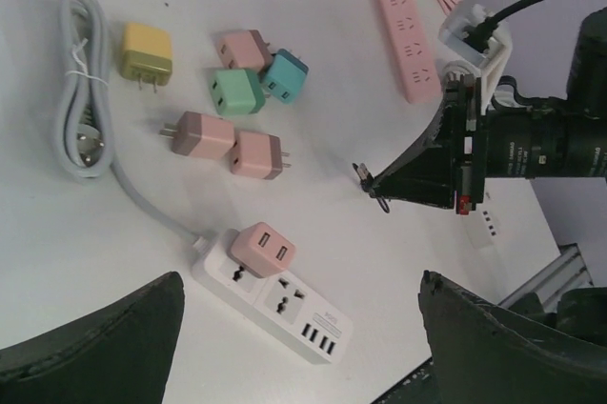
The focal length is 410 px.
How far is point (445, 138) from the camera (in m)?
0.330
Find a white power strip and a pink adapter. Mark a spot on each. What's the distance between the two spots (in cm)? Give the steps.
White power strip: at (276, 300), depth ≈ 36.1 cm
Pink adapter: at (256, 154), depth ≈ 39.5 cm
Difference across the image ≈ 13.6 cm
Depth difference = 39.5 − 36.1 = 3.4 cm
Distance = √(difference across the image² + depth difference²) = √(13.6² + 3.4²) = 14.0 cm
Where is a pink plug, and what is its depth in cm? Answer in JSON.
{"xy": [262, 250], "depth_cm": 31.4}
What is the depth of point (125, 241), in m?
0.334
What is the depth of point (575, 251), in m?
0.761
